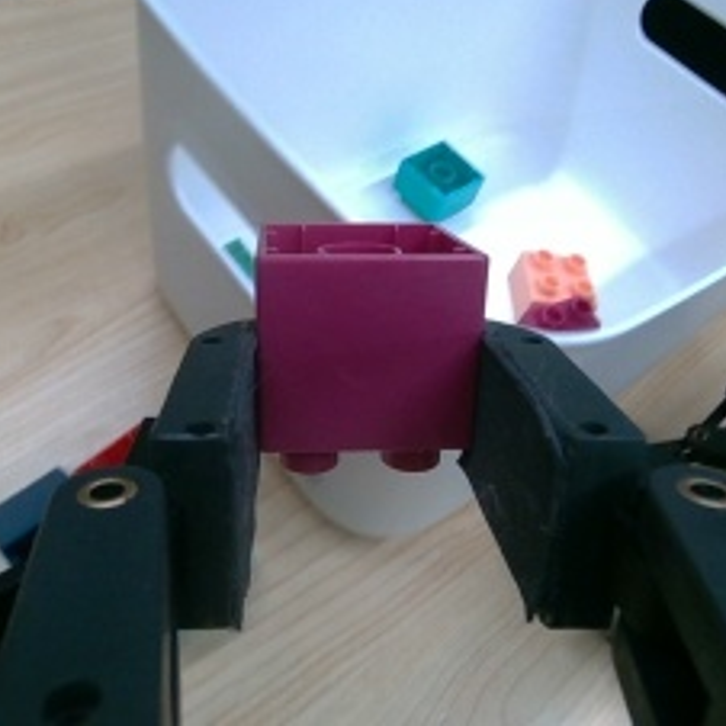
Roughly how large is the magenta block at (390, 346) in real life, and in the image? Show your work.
True size ≈ 3.0 cm
Edges: (259, 349), (481, 345)
Apparent size = √((481 − 259)² + (349 − 345)²) = 222 px
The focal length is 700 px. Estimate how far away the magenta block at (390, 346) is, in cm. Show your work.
Depth = focal length × true size ÷ apparent size = 700 × 3.0 ÷ 222 = 9.5 cm
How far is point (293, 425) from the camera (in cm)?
9.8
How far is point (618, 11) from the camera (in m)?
0.333
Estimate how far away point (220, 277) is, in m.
0.227
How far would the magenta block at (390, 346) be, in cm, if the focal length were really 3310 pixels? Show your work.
Depth = focal length × true size ÷ apparent size = 3310 × 3.0 ÷ 222 = 44.7 cm
